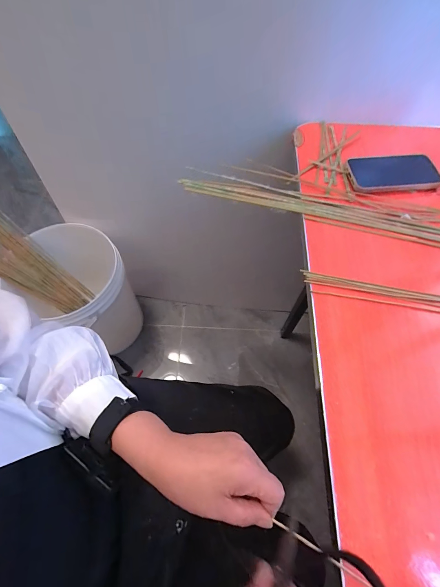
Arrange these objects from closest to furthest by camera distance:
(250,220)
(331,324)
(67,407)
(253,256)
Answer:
(67,407) < (250,220) < (253,256) < (331,324)

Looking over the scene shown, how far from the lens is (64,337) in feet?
1.051

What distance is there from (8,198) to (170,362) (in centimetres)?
121.5

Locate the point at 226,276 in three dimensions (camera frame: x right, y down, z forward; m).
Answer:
(0.026, -0.062, 1.066)

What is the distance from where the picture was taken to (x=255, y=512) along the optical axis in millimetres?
244

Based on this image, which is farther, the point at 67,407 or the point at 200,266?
the point at 200,266

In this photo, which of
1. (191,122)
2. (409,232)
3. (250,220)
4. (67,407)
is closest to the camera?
(67,407)

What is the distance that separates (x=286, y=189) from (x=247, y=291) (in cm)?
65.2

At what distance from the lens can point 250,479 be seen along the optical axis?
0.774 ft

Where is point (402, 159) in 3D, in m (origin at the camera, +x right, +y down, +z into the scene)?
(0.301, -0.220, 0.476)

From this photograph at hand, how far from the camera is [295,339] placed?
3.421 ft

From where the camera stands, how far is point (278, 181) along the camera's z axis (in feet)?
1.520

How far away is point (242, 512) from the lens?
0.241 metres

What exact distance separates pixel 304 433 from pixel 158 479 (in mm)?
845

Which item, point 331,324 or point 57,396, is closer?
point 57,396

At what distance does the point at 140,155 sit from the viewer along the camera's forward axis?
1.932 feet

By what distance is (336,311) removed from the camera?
4.557 ft

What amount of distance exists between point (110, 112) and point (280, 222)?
0.544 m

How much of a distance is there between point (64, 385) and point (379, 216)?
478 millimetres

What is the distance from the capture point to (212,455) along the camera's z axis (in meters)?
0.248

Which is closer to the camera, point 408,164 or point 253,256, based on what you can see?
point 408,164

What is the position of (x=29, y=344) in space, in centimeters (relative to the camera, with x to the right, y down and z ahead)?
(-20.0, 5.4, 29.1)

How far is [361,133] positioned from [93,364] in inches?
22.69
